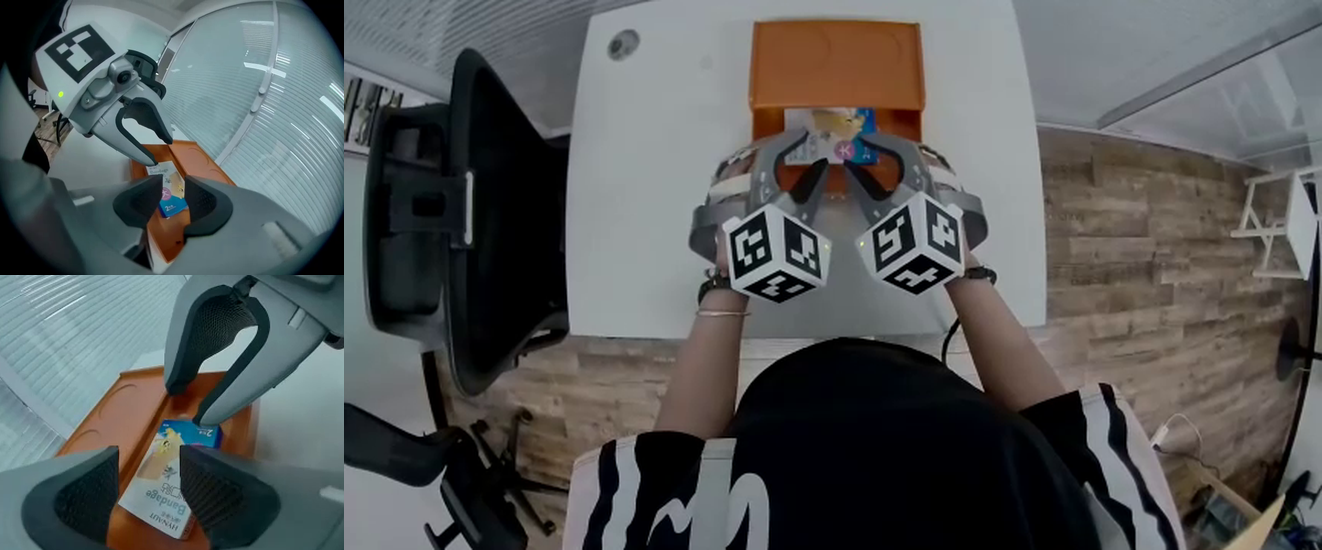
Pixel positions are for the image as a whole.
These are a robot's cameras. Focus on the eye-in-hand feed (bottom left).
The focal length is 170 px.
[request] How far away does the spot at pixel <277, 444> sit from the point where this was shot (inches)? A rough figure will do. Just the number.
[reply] 7
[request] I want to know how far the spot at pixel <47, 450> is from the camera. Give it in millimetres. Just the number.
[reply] 356
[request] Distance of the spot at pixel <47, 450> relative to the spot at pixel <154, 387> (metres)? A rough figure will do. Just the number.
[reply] 0.33
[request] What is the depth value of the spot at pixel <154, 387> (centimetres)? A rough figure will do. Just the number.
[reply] 26
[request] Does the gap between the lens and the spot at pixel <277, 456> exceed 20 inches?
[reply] No.
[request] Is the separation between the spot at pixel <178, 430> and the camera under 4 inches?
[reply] No.
